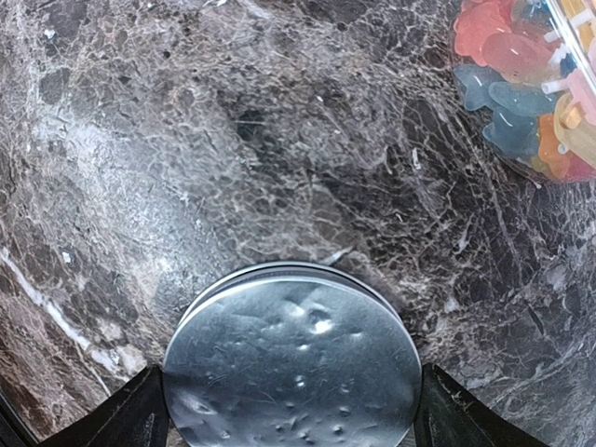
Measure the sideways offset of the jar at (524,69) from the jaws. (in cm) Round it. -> right by 6 centimeters
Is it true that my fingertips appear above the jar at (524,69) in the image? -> no
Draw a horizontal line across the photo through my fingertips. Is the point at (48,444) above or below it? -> below
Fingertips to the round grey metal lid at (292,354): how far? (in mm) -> approx. 19 millimeters
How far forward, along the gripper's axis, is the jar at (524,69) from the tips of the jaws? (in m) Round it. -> approx. 0.01 meters
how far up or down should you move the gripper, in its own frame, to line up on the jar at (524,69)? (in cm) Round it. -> up by 10 centimeters
